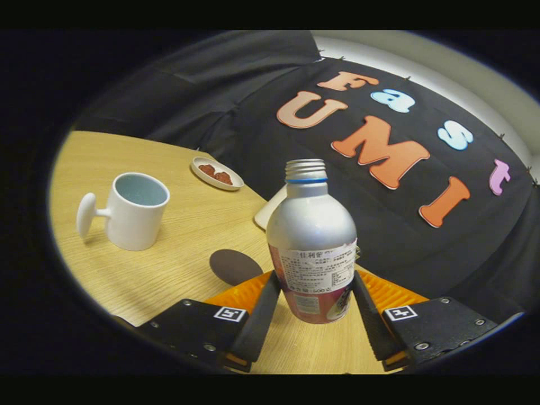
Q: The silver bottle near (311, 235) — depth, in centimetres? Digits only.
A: 10.2
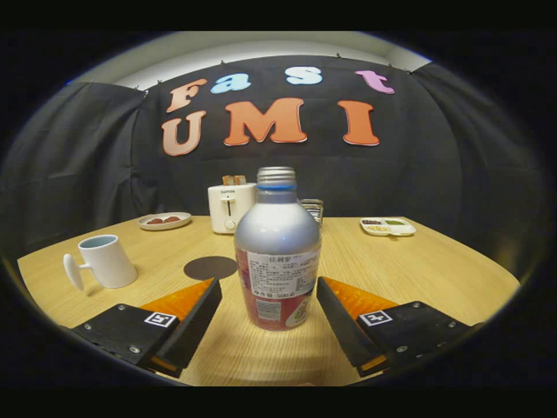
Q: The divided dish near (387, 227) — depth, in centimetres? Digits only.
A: 53.8
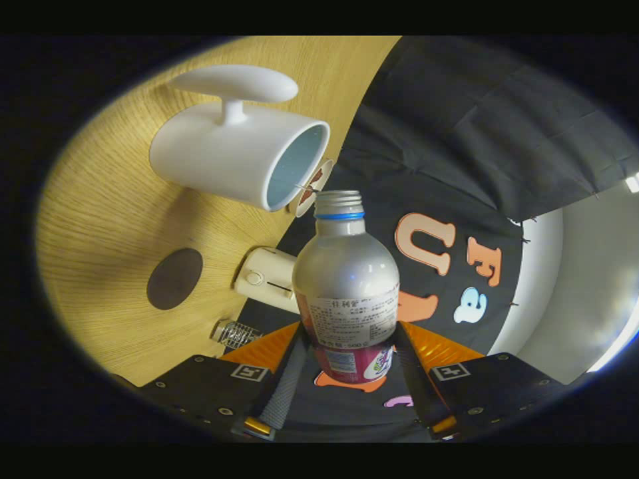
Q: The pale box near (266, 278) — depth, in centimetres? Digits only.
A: 46.6
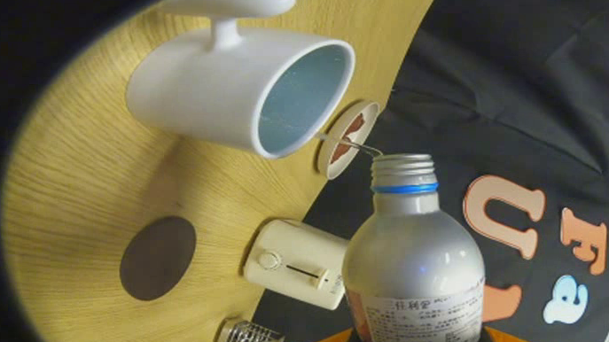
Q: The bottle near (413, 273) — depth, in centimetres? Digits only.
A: 8.9
